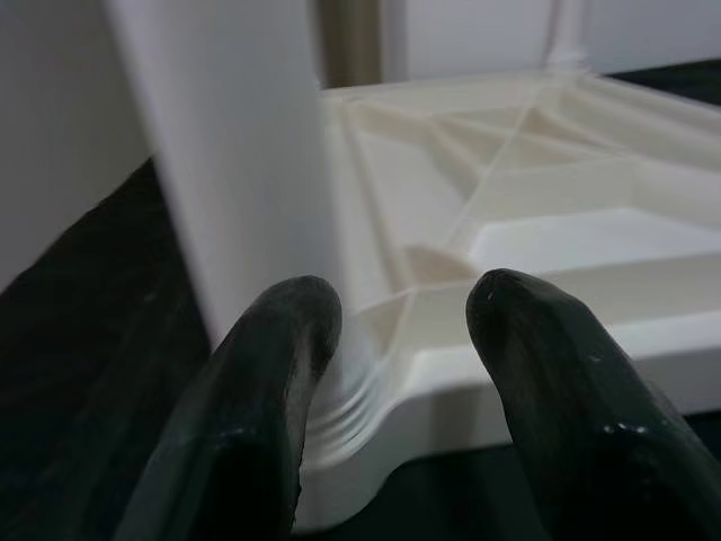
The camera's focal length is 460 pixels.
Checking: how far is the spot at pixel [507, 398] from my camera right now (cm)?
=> That's 8 centimetres.
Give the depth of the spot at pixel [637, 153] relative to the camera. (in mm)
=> It's roughly 363 millimetres from the lens.
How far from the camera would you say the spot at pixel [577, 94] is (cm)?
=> Depth: 50 centimetres.
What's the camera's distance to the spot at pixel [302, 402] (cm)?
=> I'd estimate 7 centimetres.
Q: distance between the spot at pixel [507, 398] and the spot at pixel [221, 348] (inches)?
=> They're about 2 inches apart.
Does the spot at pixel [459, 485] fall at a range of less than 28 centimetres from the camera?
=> Yes.
